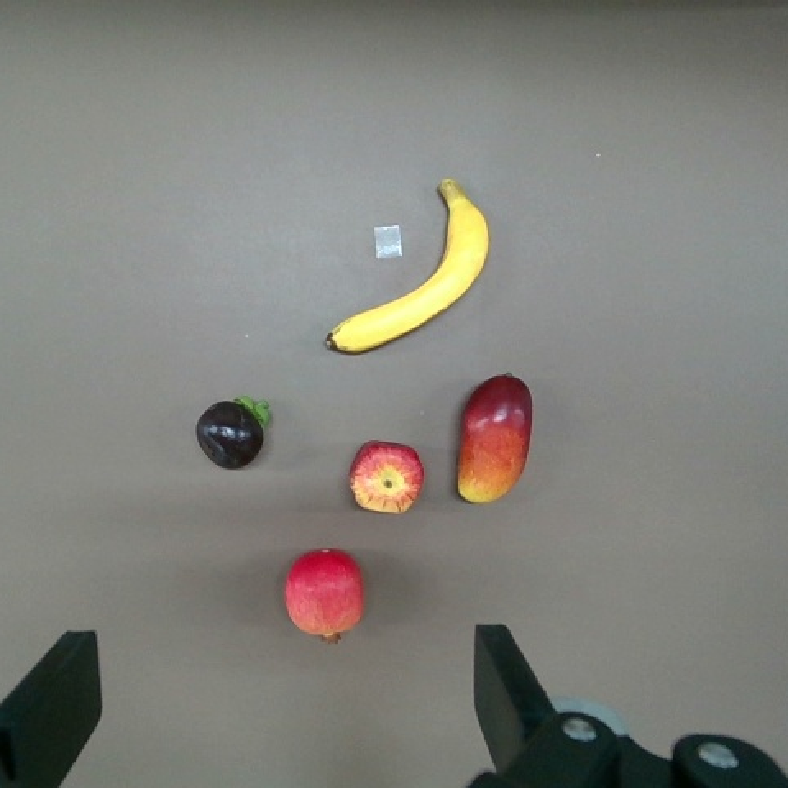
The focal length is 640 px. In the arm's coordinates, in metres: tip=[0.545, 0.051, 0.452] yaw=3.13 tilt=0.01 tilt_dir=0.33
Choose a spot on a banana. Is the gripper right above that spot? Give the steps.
Banana: pixel (383, 324)
Spot straight below the gripper: (326, 422)
Offset right in the picture: about 0.054 m
Offset up in the picture: about 0.092 m
Picture right, in the arm's axes = (cos(yaw), sin(yaw)) = (cos(3.13), sin(3.13)) = (-1.000, 0.012)
Picture up, in the arm's axes = (-sin(yaw), cos(yaw)) = (-0.012, -1.000)
Move = offset right * picture right + offset up * picture up = 0.054 * (-1.000, 0.012) + 0.092 * (-0.012, -1.000) = (-0.055, -0.091) m
Goal = tip + move = (0.545, 0.051) + (-0.055, -0.091) = (0.490, -0.040) m
Distance to move = sqrt((-0.055)^2 + (-0.091)^2) = 0.106 m
Lined up (within 0.02 m)? 0.106 >= 0.02, so no
